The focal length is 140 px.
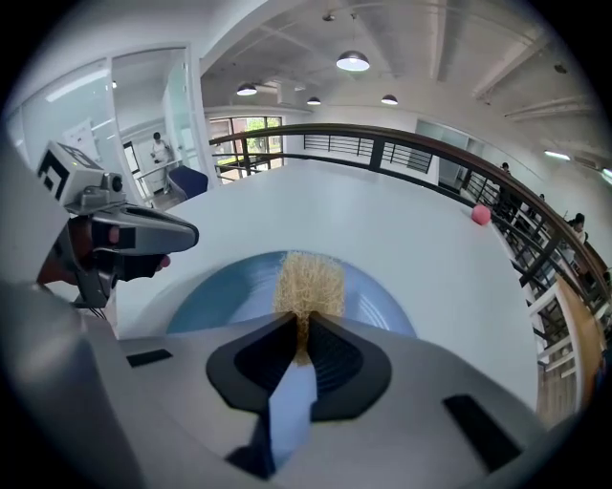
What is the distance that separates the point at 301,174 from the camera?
60.8 cm

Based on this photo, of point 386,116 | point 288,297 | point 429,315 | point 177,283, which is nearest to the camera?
point 288,297

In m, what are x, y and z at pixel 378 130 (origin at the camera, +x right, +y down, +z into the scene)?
(0.382, -0.597, 0.614)

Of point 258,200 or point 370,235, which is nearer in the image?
point 370,235

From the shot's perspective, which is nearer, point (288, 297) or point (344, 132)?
point (288, 297)

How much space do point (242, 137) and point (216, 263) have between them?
64.17 inches

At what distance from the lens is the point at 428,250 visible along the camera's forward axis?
9.98 inches

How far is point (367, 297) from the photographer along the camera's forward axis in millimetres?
167

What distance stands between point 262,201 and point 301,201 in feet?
0.38

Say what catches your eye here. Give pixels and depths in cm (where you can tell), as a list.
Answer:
- sponge (309, 282): 11.3 cm
- plate (229, 292)

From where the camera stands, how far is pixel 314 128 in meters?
0.81

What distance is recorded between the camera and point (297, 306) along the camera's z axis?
10.8cm

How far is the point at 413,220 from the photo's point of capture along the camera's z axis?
0.34 m

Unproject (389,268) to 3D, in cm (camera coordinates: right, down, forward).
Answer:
(14.0, 4.6, 22.3)

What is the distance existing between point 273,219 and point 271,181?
27.8cm

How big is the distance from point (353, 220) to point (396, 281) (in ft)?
0.57

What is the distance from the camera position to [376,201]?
41.6 centimetres

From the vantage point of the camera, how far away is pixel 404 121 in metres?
3.81
